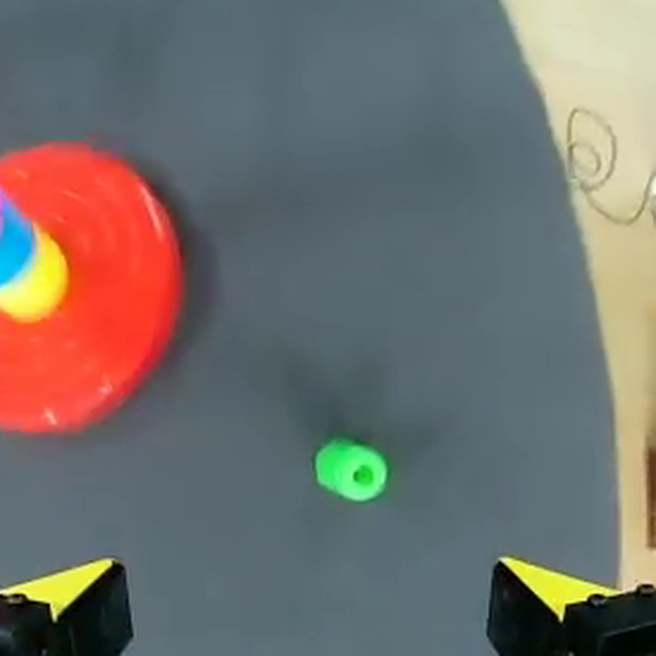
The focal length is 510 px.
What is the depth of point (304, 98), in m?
0.30
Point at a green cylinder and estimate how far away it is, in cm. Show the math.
Pixel: (354, 468)
Edges: (342, 498), (360, 441)
Span in the image = sqrt((360 - 342)**2 + (498 - 441)**2) = 60 px
Real span ~ 2.9 cm
Distance = focal length * real span / span in the image = 510 * 2.9 / 60 = 24.6 cm
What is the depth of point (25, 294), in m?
0.21
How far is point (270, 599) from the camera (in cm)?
28.1
